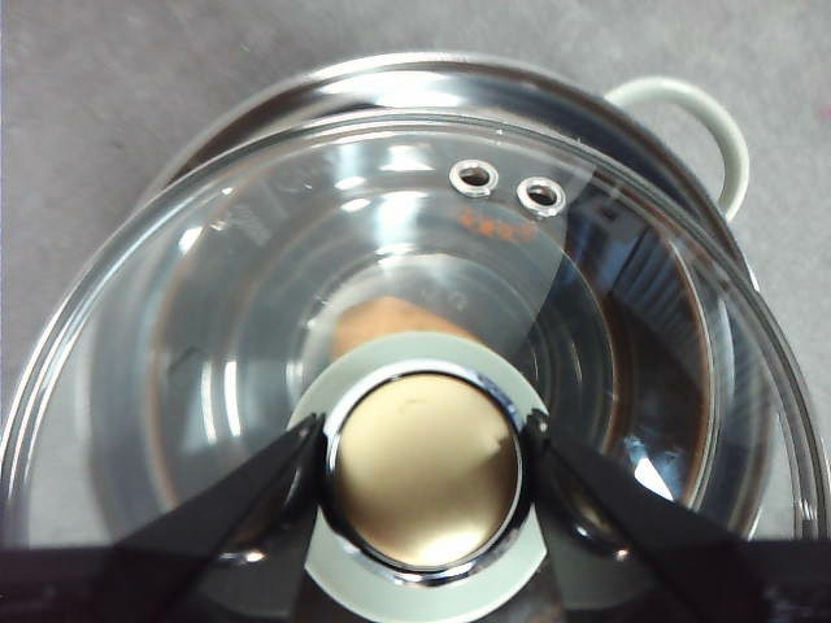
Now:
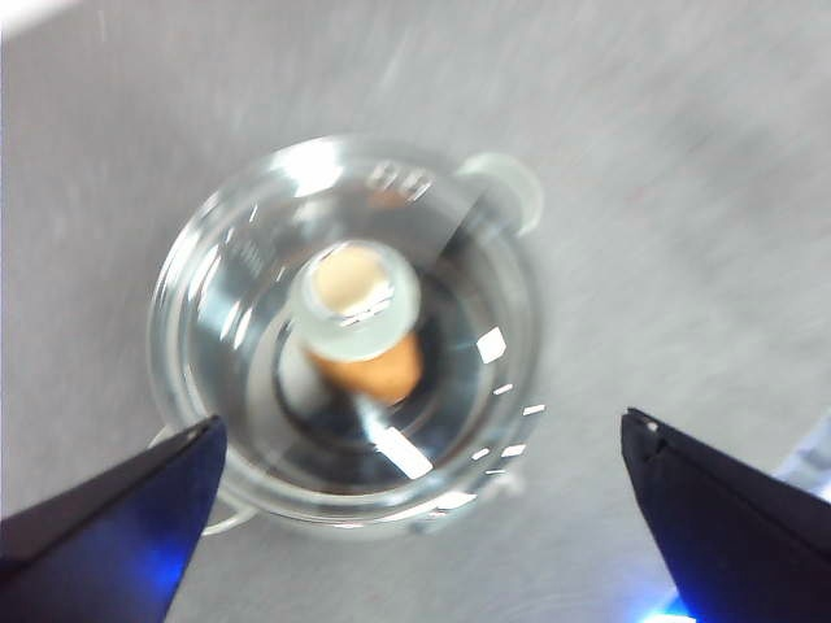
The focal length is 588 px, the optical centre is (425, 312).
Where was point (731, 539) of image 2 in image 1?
on the gripper
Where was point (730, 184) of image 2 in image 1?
out of view
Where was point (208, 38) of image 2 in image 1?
out of view
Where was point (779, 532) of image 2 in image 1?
on the gripper
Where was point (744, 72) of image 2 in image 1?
out of view
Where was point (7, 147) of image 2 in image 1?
out of view
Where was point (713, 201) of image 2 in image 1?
out of view
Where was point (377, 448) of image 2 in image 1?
hidden
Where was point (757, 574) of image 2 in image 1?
on the gripper
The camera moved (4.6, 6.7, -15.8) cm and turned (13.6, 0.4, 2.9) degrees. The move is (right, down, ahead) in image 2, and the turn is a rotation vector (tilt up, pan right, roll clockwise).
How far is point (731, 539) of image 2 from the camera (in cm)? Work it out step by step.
Same point in image 1: it moves with the camera, so can't triangulate
Depth by eye ≈ 7.8 cm
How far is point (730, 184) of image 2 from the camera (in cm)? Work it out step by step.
Same point in image 1: out of view, so can't triangulate
Depth by eye ≈ 55.2 cm
